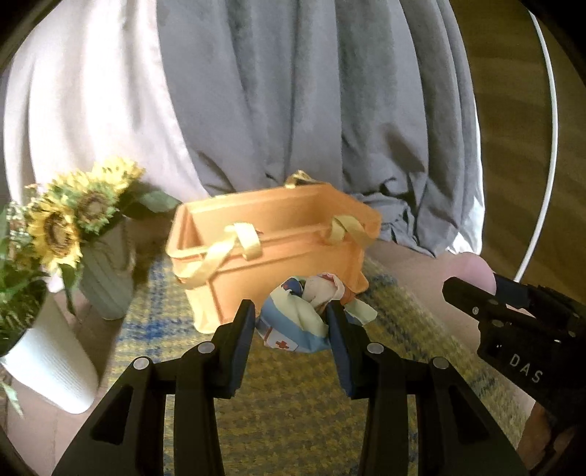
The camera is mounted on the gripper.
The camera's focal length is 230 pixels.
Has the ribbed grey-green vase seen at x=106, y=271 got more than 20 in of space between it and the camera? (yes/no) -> no
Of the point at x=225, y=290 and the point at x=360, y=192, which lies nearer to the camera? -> the point at x=225, y=290
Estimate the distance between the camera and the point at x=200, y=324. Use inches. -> 11.4 in
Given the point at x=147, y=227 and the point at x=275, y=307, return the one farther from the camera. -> the point at x=147, y=227
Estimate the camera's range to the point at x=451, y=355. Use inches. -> 9.4 in
